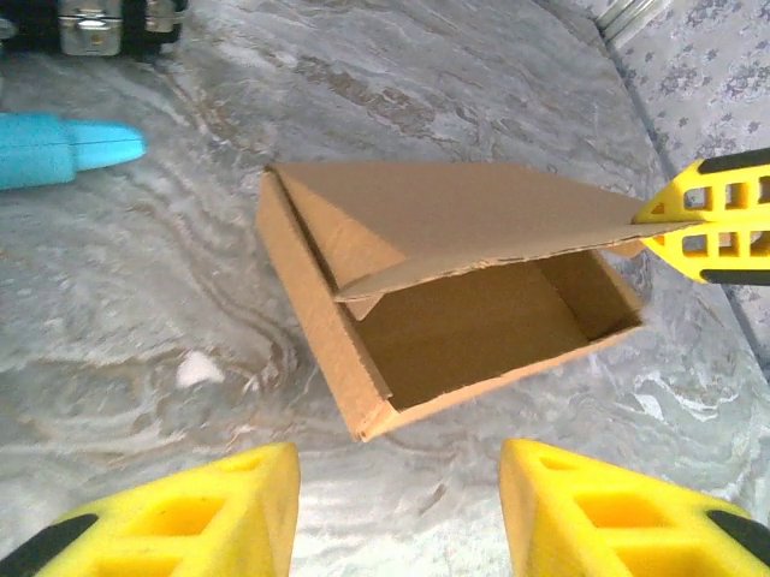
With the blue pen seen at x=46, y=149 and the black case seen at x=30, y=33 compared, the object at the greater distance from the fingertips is the black case.
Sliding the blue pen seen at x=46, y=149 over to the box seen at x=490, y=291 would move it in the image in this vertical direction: down.
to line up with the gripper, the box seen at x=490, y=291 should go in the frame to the left.
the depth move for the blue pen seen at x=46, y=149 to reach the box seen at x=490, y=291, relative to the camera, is farther
